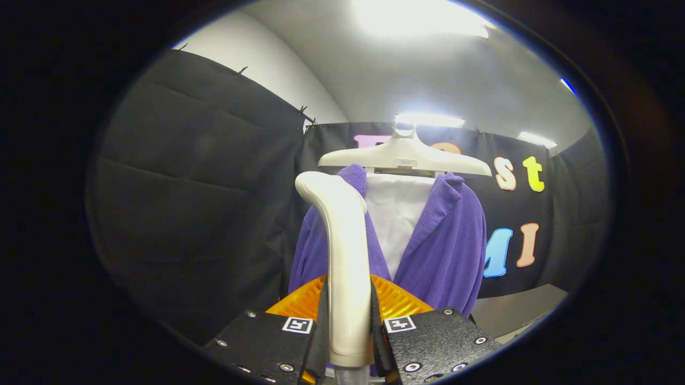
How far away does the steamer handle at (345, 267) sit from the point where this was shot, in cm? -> Somewhere near 11 centimeters.
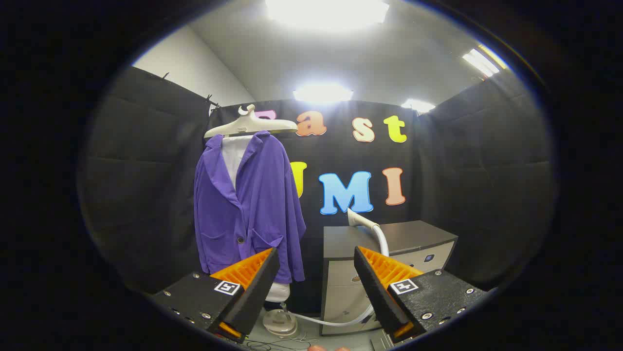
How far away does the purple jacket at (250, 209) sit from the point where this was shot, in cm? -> Somewhere near 44 centimeters.
